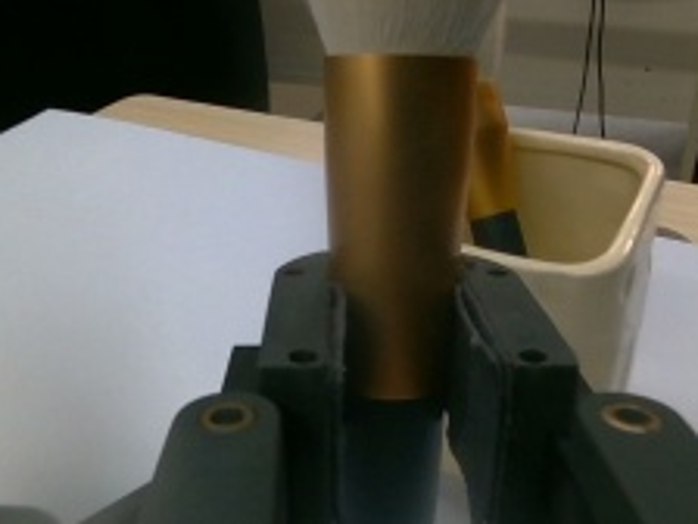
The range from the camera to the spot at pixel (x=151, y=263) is 404 millimetres.
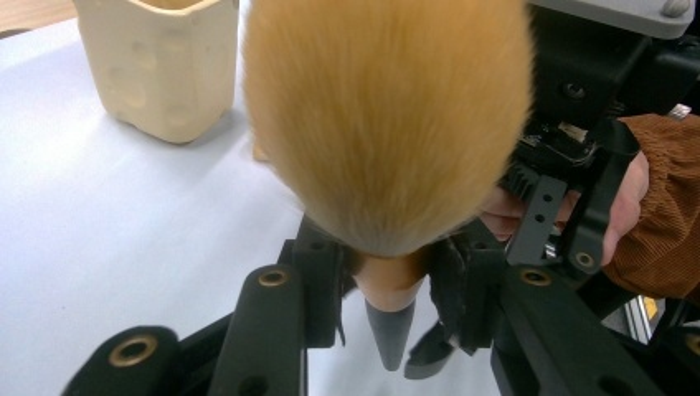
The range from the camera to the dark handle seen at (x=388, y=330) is 122 millimetres.
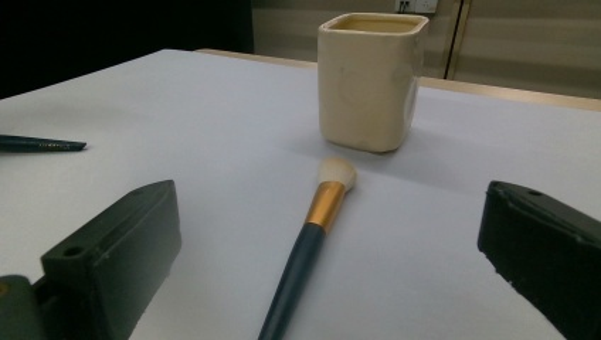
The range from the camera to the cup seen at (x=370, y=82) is 249 millimetres.
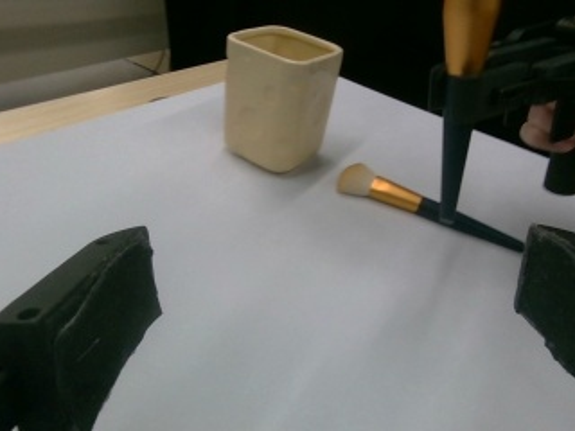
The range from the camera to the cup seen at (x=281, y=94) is 312 millimetres.
